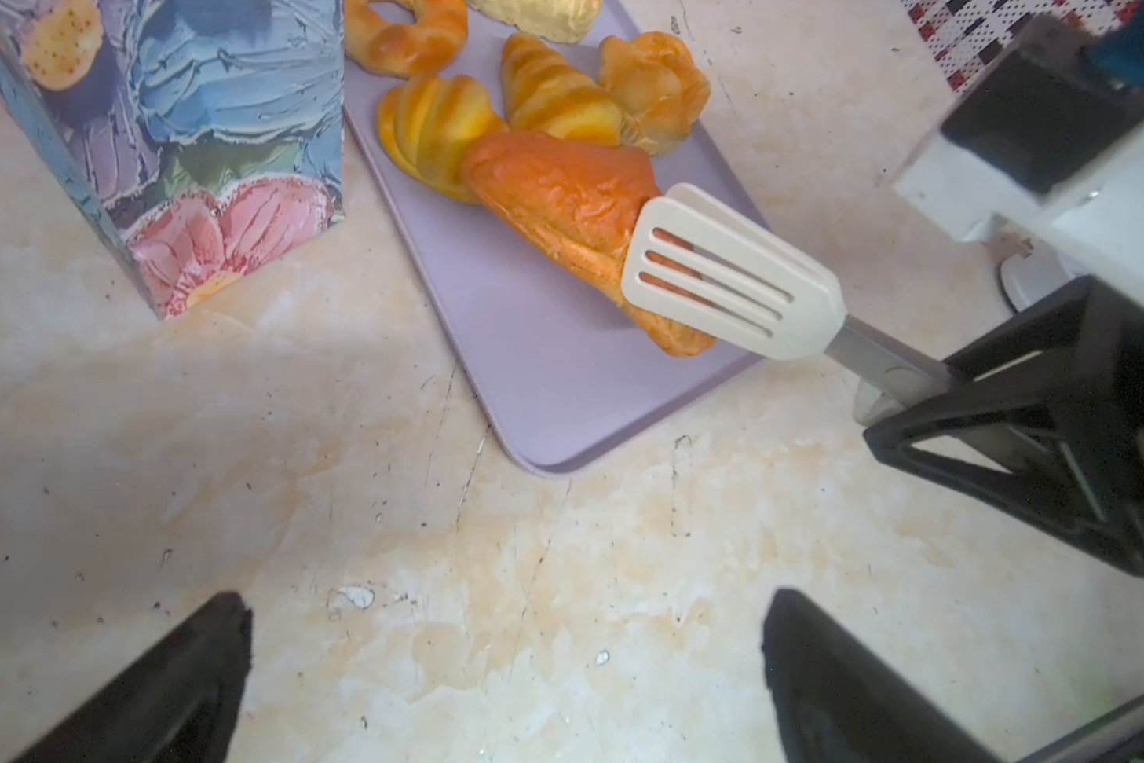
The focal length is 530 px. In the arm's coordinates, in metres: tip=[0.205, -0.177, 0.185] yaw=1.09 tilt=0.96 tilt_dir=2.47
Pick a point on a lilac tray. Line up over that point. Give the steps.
Lilac tray: pixel (575, 381)
Spot straight below the gripper: (396, 619)
Gap right in the image ≈ 0.095 m
Gap up in the image ≈ 0.118 m
Image right, in the arm's axes = (cos(yaw), sin(yaw)) = (cos(1.09), sin(1.09)) = (0.462, 0.887)
Image up, in the arm's axes = (-sin(yaw), cos(yaw)) = (-0.887, 0.462)
Move = gap right · image right + gap up · image up = 0.095 · (0.462, 0.887) + 0.118 · (-0.887, 0.462) = (-0.061, 0.139) m
Goal = tip + move = (0.205, -0.177) + (-0.061, 0.139) = (0.144, -0.038) m
Length of the move = √((-0.061)² + 0.139²) = 0.152 m
Lined up before the move (within 0.02 m)? 0.152 ≥ 0.02, so no
